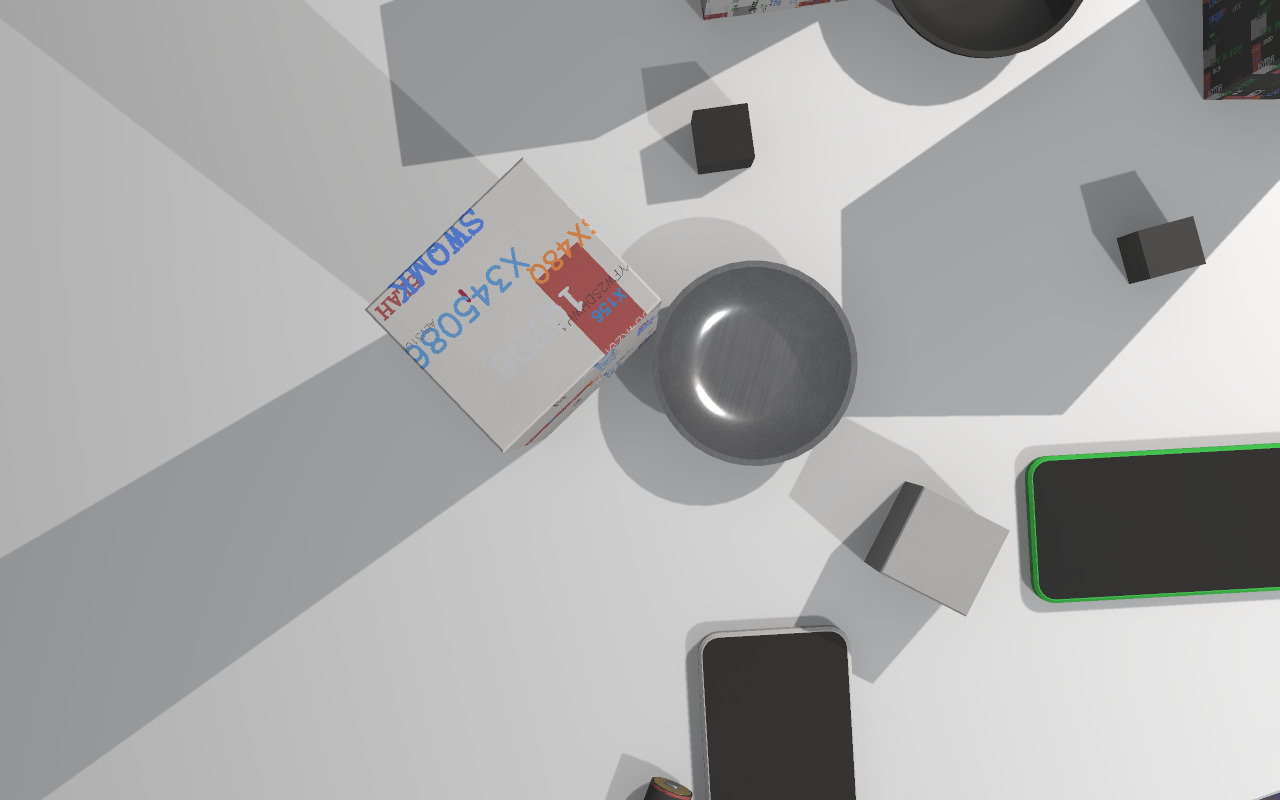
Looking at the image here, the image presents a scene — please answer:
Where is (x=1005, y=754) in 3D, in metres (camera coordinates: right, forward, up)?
(0.176, 0.639, -0.171)

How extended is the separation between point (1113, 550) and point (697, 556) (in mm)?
198

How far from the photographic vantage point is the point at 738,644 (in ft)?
2.070

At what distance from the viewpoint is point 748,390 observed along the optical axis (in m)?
0.636

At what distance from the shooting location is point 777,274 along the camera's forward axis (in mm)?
618

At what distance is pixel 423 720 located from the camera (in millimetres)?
639

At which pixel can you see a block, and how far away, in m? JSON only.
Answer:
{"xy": [1161, 250], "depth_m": 0.613}

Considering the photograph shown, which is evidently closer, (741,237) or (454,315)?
(454,315)

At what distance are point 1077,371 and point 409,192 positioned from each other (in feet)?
1.097

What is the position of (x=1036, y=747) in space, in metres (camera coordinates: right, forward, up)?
(0.191, 0.639, -0.168)

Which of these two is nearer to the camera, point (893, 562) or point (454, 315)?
point (454, 315)

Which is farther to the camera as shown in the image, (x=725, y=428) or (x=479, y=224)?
(x=725, y=428)

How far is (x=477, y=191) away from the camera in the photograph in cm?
64.0

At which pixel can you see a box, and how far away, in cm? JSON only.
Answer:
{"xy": [518, 310], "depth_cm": 44.2}

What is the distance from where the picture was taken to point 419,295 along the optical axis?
44.2cm

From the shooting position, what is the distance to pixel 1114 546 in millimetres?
631

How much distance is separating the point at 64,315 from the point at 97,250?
3.5 cm

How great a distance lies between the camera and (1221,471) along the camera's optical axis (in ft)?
2.072

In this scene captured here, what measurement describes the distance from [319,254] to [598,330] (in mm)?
248
